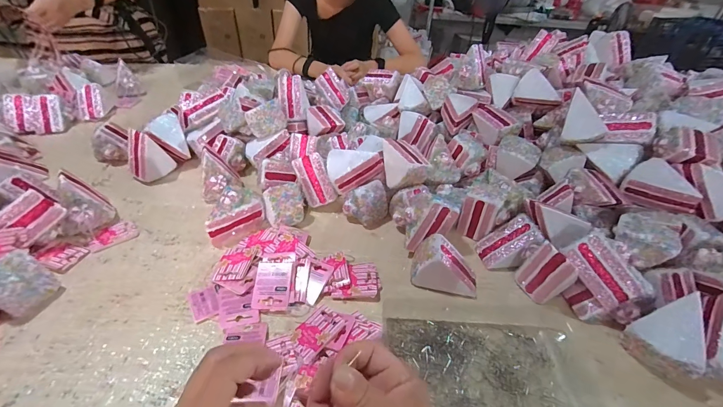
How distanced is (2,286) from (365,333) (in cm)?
42.2

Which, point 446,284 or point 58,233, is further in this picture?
point 58,233

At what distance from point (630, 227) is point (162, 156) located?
77.8cm

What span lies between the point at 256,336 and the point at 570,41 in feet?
3.339

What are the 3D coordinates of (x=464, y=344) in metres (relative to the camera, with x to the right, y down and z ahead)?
(0.125, 0.171, 0.402)

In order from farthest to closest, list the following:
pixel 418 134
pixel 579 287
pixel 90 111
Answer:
pixel 90 111
pixel 418 134
pixel 579 287

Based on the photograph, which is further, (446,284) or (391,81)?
(391,81)

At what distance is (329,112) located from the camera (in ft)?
2.274

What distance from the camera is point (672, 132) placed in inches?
21.59

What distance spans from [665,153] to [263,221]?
66.7 cm

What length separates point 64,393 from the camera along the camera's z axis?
1.116ft

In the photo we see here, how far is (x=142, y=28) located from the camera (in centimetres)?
120.4

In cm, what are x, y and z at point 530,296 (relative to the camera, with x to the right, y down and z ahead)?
(23.9, 13.1, 46.4)

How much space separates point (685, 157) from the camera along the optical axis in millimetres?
508

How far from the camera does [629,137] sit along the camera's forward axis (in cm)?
58.6

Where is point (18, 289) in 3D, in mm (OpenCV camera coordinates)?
(-407, 102, 391)

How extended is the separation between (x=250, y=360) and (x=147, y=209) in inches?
18.43

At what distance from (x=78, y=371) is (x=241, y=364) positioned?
27.9cm

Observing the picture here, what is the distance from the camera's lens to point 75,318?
0.403 m

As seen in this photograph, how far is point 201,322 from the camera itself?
0.405 meters

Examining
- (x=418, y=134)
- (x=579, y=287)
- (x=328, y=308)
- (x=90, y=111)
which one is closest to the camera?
(x=328, y=308)

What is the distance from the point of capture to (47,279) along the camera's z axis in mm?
418

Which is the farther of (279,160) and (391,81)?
(391,81)
